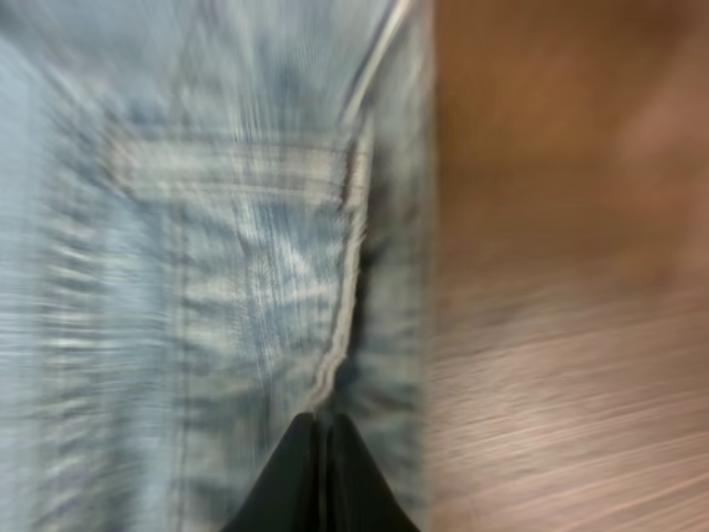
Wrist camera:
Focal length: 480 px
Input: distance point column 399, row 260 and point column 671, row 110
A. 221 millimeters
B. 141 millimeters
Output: B.
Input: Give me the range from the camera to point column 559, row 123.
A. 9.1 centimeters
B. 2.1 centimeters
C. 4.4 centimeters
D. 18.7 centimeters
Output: D.
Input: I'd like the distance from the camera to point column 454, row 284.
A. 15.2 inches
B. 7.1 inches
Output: B.
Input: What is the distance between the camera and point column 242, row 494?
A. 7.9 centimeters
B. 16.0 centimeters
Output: B.
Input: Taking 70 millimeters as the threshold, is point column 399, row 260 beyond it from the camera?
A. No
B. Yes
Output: B.
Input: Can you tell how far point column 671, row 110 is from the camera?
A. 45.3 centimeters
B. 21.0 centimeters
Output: B.
